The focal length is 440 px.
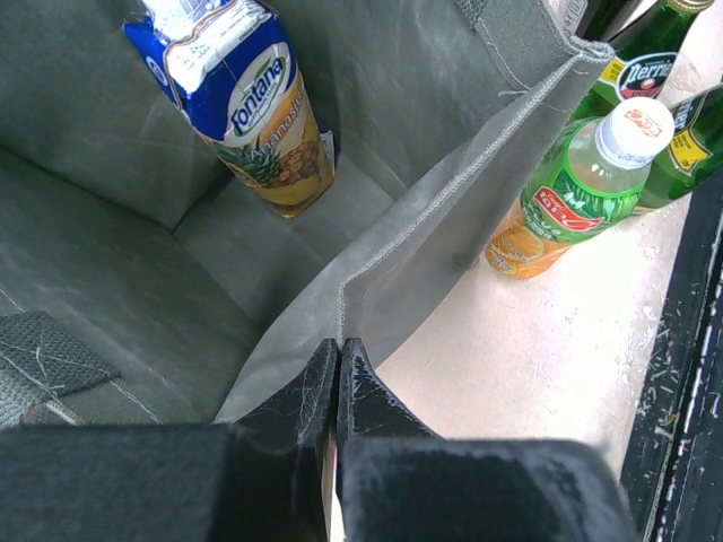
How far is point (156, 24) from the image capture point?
0.22 m

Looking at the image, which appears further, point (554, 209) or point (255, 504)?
point (554, 209)

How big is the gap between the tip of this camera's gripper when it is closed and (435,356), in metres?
0.27

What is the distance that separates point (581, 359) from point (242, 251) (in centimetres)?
33.6

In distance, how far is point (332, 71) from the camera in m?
0.34

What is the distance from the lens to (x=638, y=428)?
0.40 m

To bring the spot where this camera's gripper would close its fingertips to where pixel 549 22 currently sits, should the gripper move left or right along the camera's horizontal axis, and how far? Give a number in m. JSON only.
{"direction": "right", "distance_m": 0.068}

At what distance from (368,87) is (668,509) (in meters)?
0.42

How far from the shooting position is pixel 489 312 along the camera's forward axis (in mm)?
411

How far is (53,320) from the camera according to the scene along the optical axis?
16.5 centimetres

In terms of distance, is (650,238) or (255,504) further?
(650,238)

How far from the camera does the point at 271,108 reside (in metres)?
0.27

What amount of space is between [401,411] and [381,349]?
289 mm

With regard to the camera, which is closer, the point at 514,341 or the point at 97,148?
the point at 97,148

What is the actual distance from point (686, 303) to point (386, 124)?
1.086 ft

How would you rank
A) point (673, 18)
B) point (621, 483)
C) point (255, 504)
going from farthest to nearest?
1. point (621, 483)
2. point (673, 18)
3. point (255, 504)

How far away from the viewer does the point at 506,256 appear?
1.228ft

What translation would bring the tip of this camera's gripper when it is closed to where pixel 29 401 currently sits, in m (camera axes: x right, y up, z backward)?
(-0.087, -0.011, 0.025)

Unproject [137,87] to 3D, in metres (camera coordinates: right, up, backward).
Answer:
(-0.155, 0.127, -0.294)

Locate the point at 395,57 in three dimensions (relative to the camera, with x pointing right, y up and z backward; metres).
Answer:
(0.016, 0.124, -0.250)

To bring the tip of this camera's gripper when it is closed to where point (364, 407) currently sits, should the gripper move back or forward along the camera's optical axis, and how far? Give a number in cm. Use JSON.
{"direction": "back", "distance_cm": 6.1}

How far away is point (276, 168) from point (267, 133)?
4.5 centimetres

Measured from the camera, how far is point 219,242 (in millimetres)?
440

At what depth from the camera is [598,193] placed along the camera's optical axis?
23.5 centimetres

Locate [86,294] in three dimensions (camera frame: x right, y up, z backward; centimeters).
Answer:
(-13.3, -0.9, -20.7)

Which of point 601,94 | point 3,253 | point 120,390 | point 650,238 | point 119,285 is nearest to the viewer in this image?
point 120,390
